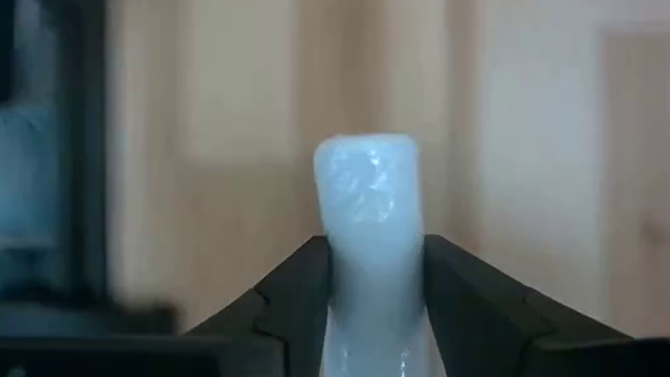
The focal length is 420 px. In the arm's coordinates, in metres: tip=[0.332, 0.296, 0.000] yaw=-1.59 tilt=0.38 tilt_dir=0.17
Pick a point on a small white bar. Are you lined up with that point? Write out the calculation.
Small white bar: at (368, 235)
Spot straight below the gripper: (375, 251)
Error right in the image ≈ -0.002 m
Error up in the image ≈ 0.005 m
Image right, in the arm's axes = (cos(yaw), sin(yaw)) = (cos(-1.59), sin(-1.59)) = (-0.019, -1.000)
Image up, in the arm's axes = (-sin(yaw), cos(yaw)) = (1.000, -0.019)
Move = error right × image right + error up × image up = -0.002 × (-0.019, -1.000) + 0.005 × (1.000, -0.019) = (0.005, 0.002) m
Goal = tip + move = (0.332, 0.296) + (0.005, 0.002) = (0.337, 0.298) m
Length of the move = √(0.005² + 0.002²) = 0.005 m
Lined up (within 0.02 m)? 0.005 < 0.02, so yes
